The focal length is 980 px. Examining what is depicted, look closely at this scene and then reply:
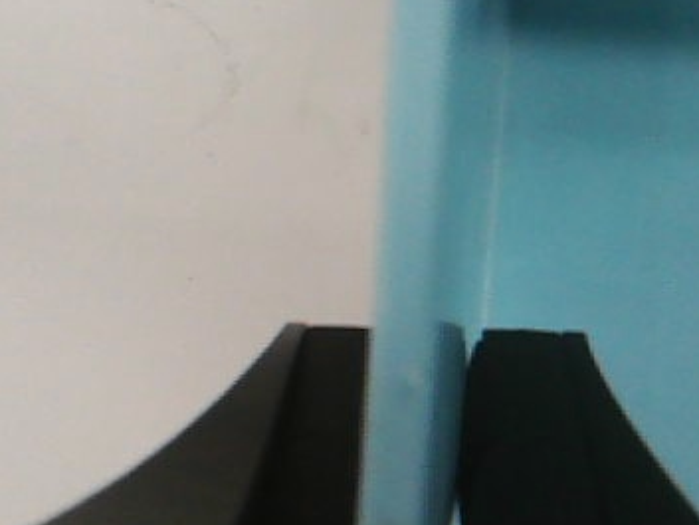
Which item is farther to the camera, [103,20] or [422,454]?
[103,20]

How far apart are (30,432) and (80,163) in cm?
7.7

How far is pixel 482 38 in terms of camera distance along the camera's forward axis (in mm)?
198

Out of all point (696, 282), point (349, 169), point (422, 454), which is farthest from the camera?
point (349, 169)

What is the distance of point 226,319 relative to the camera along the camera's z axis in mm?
290

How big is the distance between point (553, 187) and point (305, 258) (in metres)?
0.090

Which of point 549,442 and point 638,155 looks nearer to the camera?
point 549,442

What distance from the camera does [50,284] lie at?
29.5cm

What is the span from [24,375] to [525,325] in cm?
15.0

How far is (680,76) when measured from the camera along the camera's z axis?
191 mm

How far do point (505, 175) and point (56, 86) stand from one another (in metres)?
0.131

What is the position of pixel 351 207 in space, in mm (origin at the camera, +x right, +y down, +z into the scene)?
(1, -15, 260)

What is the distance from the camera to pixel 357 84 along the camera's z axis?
0.253 m

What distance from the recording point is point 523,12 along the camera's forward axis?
0.667ft

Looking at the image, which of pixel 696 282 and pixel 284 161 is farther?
pixel 284 161

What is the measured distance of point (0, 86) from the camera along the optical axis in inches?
10.71

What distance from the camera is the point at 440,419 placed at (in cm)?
8.6

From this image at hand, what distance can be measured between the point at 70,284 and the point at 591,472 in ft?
0.768

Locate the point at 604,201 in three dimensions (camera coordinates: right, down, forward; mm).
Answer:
(53, -13, 200)

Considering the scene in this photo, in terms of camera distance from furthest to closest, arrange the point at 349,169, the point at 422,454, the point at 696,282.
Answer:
the point at 349,169, the point at 696,282, the point at 422,454

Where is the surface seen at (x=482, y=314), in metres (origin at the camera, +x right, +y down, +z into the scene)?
(0.028, 0.011, 0.208)

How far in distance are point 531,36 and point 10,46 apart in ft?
0.474

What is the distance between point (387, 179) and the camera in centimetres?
24.3
